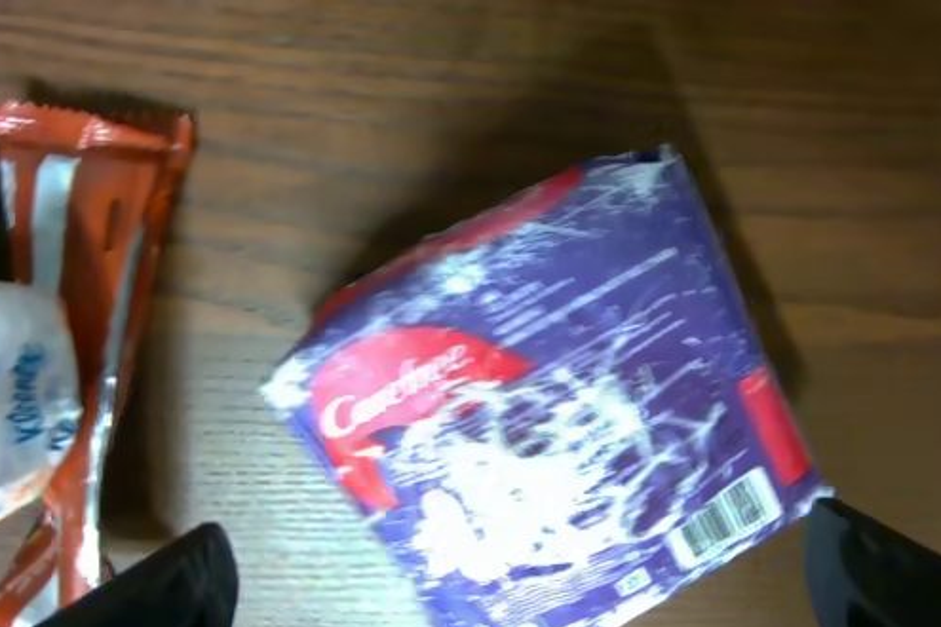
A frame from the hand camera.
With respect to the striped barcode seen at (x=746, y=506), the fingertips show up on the left side of the frame.
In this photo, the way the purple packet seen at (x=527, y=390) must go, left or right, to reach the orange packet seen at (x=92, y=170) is left.
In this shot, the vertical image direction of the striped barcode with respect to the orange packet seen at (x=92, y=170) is down.
